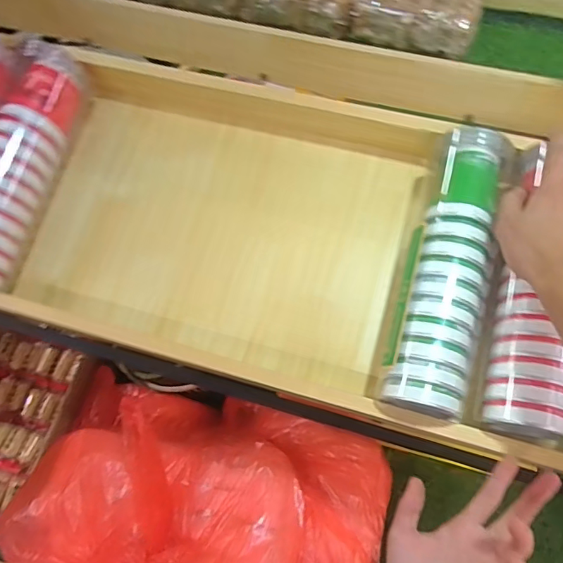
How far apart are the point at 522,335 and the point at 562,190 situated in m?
0.130

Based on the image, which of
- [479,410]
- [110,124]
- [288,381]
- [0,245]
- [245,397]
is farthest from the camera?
[245,397]

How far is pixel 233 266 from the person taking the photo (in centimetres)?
59.5

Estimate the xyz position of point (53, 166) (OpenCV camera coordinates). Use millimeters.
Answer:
(-266, -130, 632)

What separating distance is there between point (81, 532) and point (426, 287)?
52.7cm

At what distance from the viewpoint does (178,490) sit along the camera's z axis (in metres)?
0.645

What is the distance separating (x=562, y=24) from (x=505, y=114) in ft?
0.949

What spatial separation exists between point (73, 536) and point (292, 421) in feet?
1.066

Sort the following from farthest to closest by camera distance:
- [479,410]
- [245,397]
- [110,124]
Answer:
[245,397], [110,124], [479,410]

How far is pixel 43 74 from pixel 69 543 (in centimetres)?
57.0

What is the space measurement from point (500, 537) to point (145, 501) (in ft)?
1.460

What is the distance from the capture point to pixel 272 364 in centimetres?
54.4

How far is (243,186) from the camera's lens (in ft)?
2.074

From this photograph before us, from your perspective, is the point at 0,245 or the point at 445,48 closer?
the point at 0,245

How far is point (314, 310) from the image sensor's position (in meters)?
0.561

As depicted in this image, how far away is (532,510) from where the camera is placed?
38.2 centimetres

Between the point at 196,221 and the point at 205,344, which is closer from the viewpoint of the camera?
the point at 205,344

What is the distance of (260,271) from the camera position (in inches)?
23.13

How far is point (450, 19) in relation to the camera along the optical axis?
696mm

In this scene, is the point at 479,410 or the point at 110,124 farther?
the point at 110,124

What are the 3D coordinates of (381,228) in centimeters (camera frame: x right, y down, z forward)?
(11.6, -5.7, 58.5)

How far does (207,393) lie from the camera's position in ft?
2.620

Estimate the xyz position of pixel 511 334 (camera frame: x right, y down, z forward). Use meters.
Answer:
(0.215, 0.050, 0.458)
